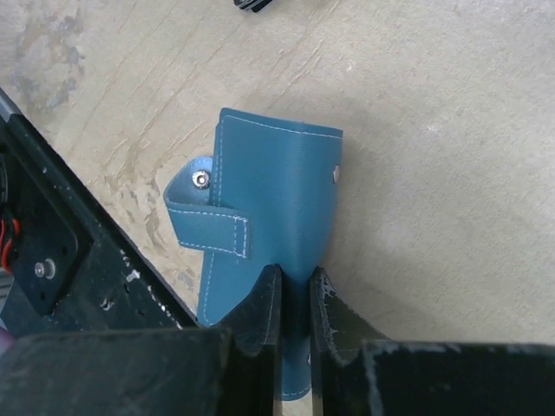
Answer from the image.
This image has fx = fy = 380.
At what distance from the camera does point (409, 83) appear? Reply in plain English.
Point (409, 83) appears at a camera distance of 5.6in.

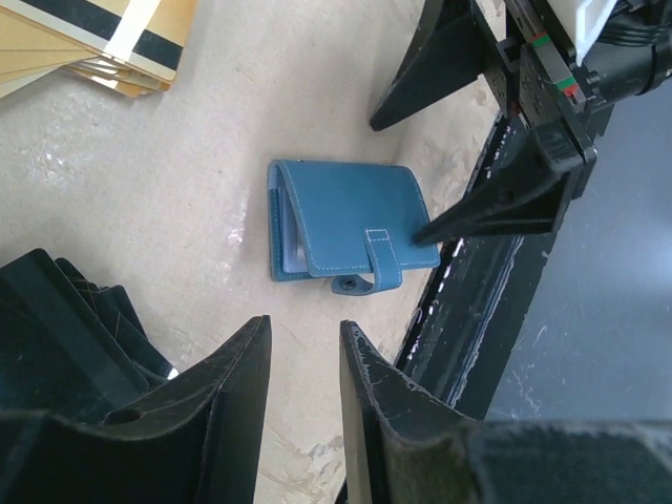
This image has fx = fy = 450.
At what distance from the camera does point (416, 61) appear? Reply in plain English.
Point (416, 61) appears at a camera distance of 10.5in.

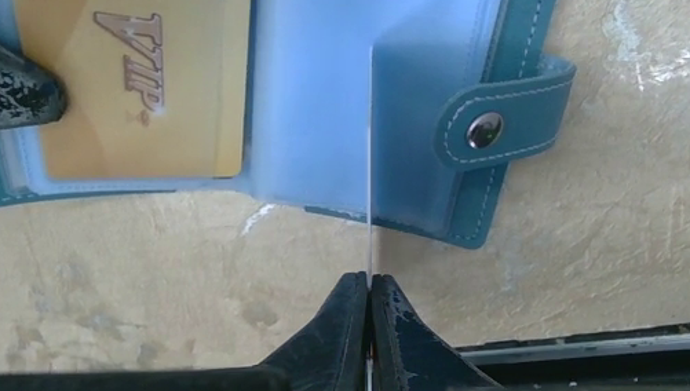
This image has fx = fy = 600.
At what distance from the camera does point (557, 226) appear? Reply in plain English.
Point (557, 226) appears at a camera distance of 7.1in.

